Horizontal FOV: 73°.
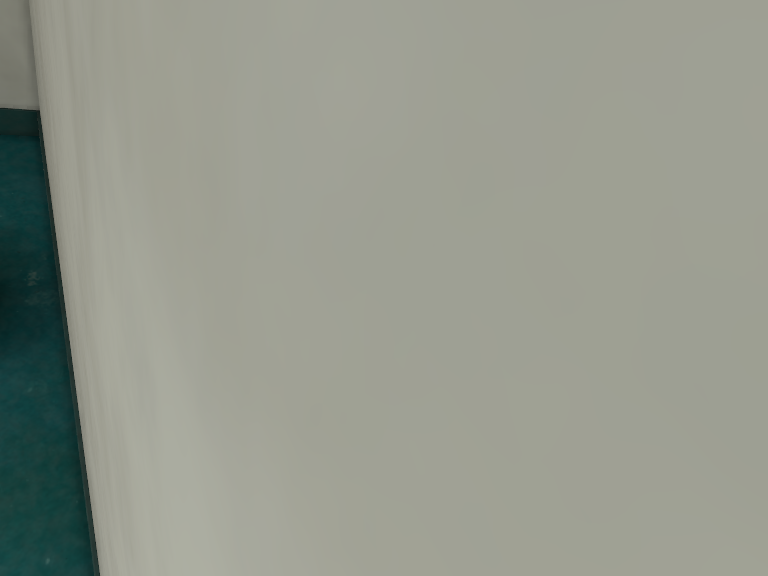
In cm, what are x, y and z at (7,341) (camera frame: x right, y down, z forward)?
(-132.5, 18.8, 182.7)

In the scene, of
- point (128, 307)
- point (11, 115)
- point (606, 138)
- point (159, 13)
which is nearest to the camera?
point (606, 138)

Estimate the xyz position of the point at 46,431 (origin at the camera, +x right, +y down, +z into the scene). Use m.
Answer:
(-1.111, 0.472, 1.709)

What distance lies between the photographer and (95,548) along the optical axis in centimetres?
146.0

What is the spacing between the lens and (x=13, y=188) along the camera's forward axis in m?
2.20

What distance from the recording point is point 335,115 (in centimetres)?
7.5

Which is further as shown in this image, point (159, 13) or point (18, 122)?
point (18, 122)

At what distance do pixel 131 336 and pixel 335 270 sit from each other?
0.879 feet

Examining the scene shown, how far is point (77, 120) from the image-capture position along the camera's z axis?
1.628ft

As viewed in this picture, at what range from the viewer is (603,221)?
4.1 centimetres

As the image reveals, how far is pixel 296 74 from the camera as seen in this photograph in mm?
85

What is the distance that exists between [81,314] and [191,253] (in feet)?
2.61

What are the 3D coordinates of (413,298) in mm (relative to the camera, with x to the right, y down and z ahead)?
(4, 1, 64)

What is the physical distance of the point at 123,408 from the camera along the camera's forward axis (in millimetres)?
391

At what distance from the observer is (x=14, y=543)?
1507 mm

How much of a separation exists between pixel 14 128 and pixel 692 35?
9.636ft

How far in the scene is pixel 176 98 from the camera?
155 millimetres

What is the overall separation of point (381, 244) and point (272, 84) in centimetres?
4.5

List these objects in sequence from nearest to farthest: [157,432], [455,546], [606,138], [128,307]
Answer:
[606,138] < [455,546] < [157,432] < [128,307]

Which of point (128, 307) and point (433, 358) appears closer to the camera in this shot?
point (433, 358)

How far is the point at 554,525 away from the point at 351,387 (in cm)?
3.8

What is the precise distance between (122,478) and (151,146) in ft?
1.24

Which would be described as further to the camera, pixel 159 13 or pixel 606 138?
pixel 159 13
